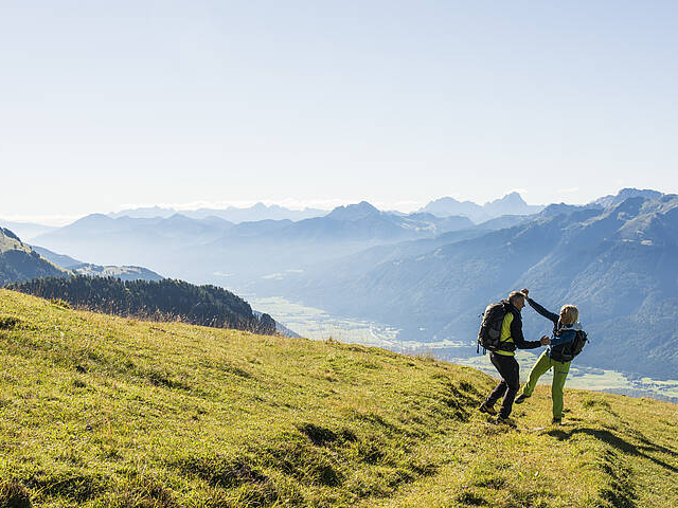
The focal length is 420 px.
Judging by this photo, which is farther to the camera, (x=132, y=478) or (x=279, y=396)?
(x=279, y=396)

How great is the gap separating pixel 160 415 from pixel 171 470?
2503 mm

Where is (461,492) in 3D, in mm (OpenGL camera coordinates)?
(2783, -5442, -9546)

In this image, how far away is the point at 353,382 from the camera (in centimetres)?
1787

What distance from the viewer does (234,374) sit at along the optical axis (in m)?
14.8

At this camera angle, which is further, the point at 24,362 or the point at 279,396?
the point at 279,396

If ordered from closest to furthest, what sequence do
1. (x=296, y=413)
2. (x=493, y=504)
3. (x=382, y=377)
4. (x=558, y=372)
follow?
(x=493, y=504)
(x=296, y=413)
(x=558, y=372)
(x=382, y=377)

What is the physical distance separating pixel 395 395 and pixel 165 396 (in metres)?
8.44

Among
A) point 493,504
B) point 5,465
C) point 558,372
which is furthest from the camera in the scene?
point 558,372

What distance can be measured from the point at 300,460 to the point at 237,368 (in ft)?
20.2

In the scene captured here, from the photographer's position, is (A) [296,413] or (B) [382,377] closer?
(A) [296,413]

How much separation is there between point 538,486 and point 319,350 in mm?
13569

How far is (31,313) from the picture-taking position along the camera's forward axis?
14179mm

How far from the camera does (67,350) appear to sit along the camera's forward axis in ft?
40.4

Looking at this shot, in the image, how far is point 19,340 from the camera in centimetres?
1193

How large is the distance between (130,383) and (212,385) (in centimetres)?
233

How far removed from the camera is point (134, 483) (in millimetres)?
7245

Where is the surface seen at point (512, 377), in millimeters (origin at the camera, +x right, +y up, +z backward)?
(6261, -4487, -15167)

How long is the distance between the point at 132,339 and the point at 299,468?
878 cm

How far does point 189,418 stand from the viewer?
1042cm

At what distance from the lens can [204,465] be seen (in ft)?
27.3

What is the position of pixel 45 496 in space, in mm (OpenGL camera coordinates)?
(-4445, -3693, -6450)

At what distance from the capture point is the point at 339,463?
10.1m
